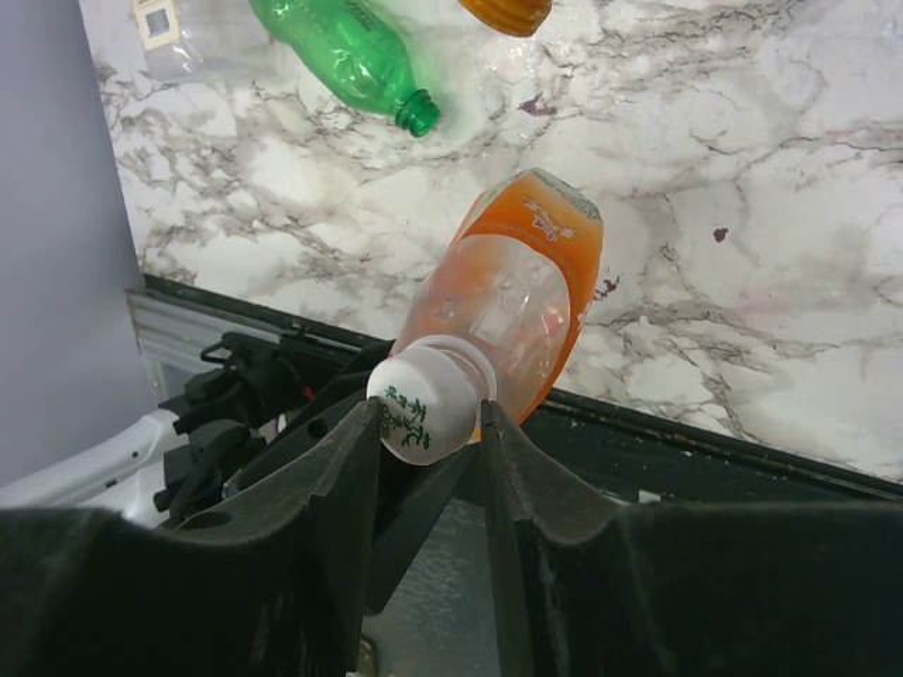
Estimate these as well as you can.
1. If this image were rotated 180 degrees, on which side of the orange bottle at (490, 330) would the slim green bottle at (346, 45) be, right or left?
right
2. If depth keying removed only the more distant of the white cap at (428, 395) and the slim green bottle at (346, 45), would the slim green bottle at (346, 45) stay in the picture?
no
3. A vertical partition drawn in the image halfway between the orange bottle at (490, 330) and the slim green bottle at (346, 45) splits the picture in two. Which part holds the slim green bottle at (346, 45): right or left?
left
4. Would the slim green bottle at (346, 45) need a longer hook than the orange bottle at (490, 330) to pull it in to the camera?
yes
